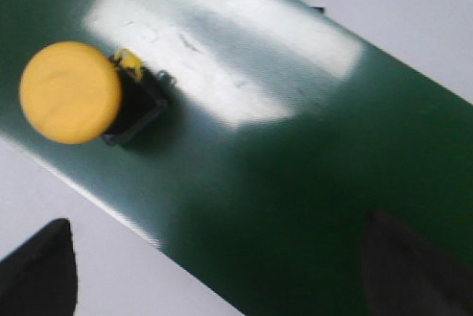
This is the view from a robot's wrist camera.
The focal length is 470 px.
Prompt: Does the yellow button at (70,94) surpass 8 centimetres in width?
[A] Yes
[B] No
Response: B

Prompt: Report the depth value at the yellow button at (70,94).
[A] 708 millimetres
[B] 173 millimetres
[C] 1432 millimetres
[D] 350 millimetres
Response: B

